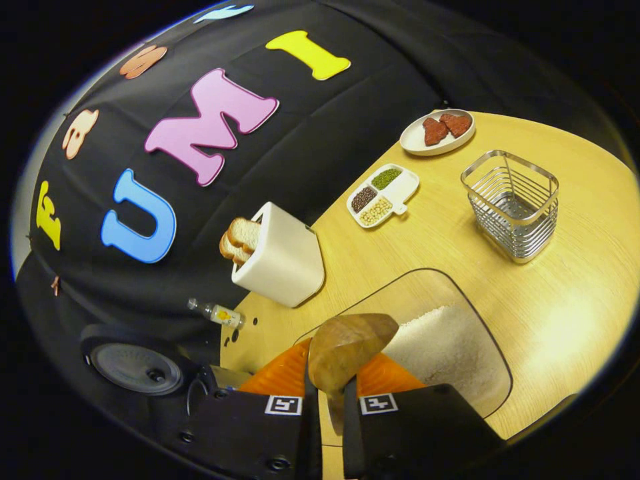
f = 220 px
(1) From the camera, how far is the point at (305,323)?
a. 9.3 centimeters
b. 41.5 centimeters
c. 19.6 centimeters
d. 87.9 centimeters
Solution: b
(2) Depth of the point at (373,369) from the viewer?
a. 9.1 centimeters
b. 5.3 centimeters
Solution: a
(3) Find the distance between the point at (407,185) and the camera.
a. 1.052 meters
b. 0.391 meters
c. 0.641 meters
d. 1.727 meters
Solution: b
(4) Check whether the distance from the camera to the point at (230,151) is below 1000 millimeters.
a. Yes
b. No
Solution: a
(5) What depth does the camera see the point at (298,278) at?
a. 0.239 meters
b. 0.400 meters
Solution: b
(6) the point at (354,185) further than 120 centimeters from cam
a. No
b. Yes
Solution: a
